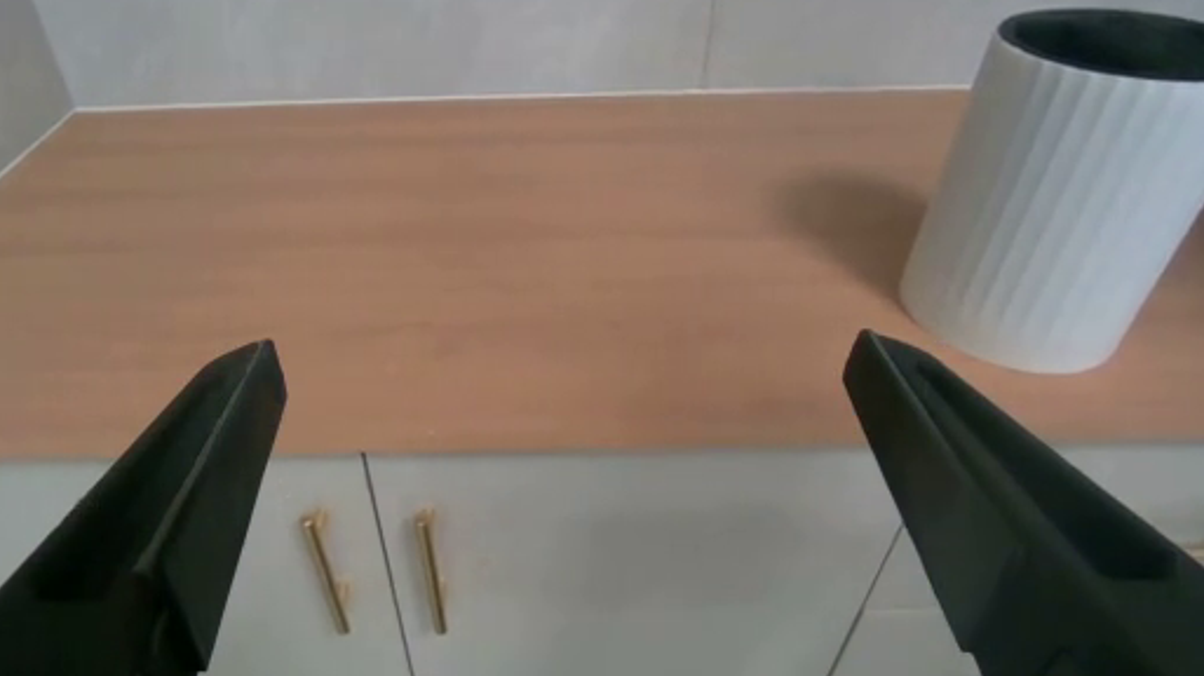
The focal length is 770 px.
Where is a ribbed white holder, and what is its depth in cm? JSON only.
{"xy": [1073, 186], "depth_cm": 44.7}
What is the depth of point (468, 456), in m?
0.513
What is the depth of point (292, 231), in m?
0.706
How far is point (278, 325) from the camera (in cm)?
58.5
